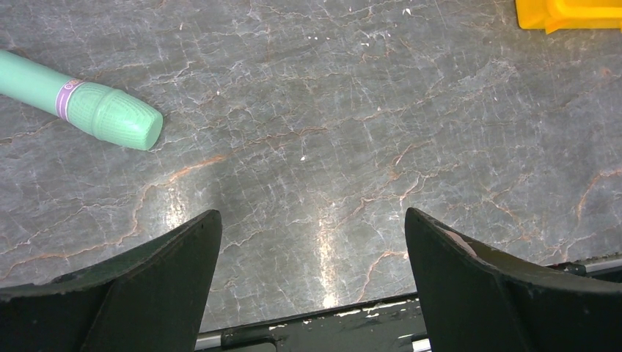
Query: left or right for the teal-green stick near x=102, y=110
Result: left
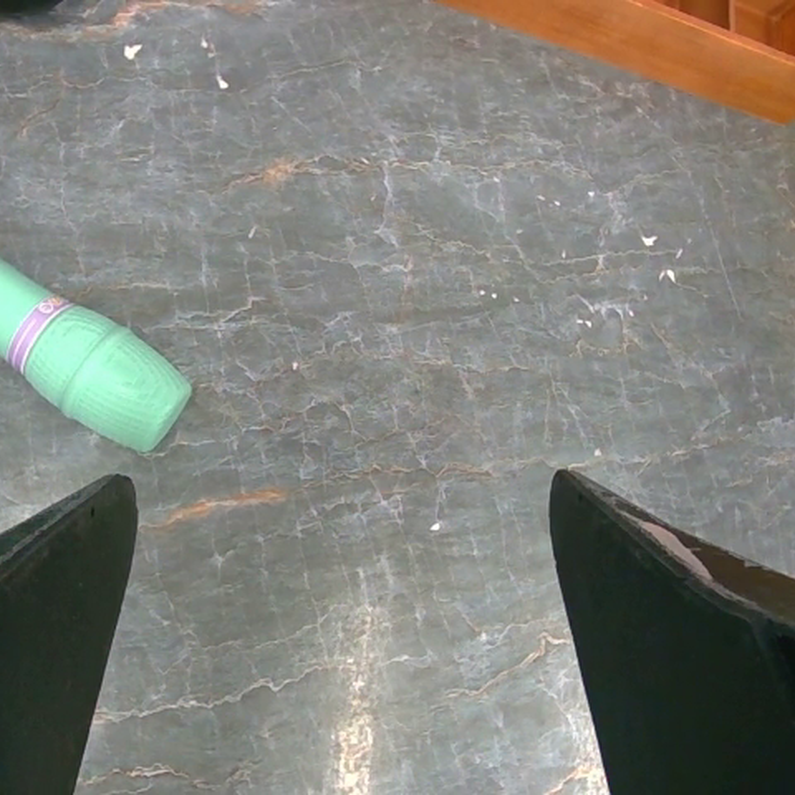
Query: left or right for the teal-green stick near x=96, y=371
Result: left
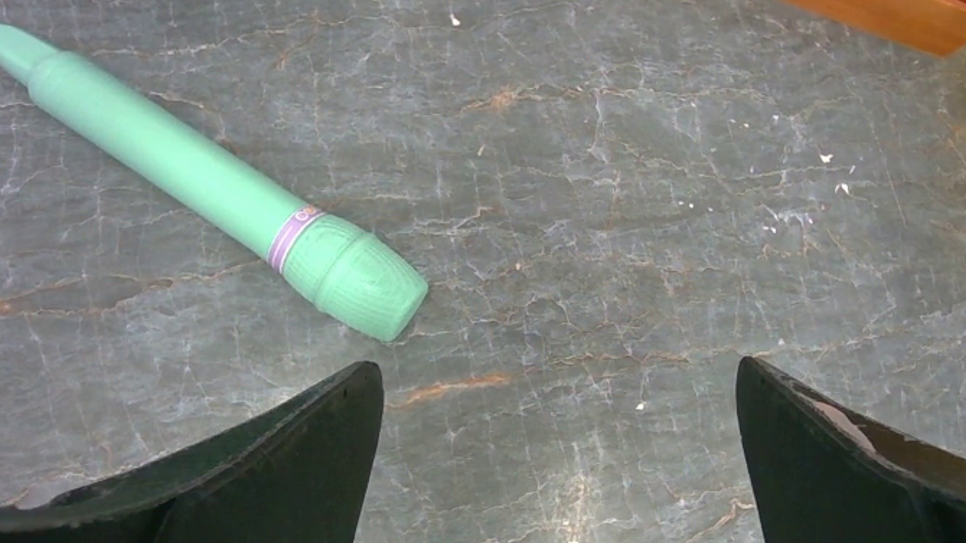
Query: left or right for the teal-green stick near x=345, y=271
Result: left
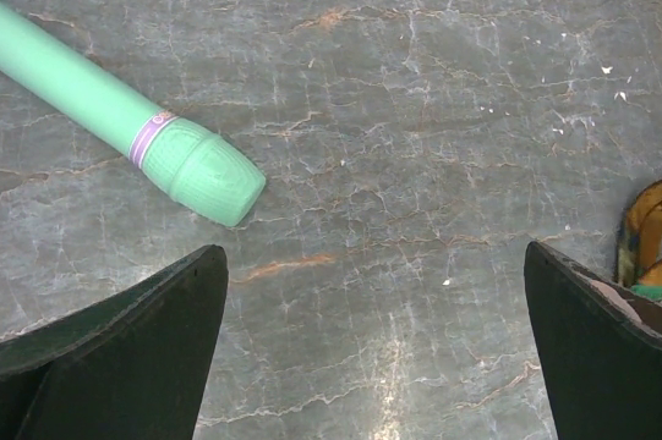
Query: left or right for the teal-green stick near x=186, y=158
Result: left
